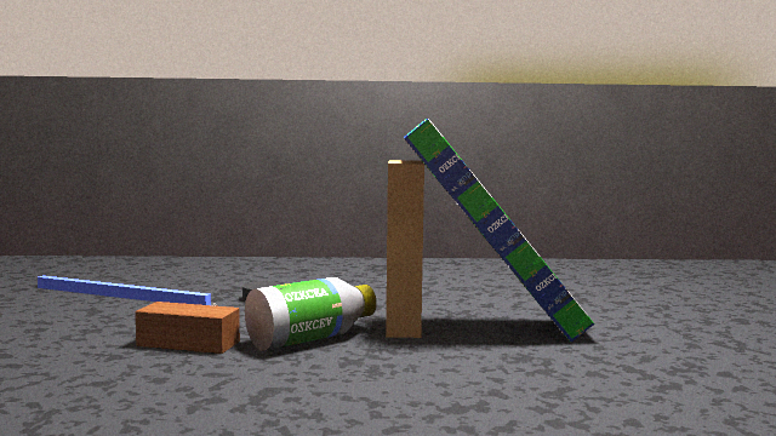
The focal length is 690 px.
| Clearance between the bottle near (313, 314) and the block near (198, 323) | 0.5 centimeters |
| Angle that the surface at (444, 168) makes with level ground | 90 degrees |
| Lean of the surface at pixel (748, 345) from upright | 90 degrees |
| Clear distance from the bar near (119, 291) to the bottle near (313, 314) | 12.8 centimeters |
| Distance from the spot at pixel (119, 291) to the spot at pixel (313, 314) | 28.6 centimeters |
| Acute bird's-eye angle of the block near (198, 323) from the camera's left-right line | 13 degrees |
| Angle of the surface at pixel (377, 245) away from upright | 0 degrees |
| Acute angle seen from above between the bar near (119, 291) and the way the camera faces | 70 degrees |
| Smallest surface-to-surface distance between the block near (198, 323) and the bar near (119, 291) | 9.7 centimeters |
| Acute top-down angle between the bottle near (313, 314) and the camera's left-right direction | 38 degrees |
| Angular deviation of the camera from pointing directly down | 82 degrees |
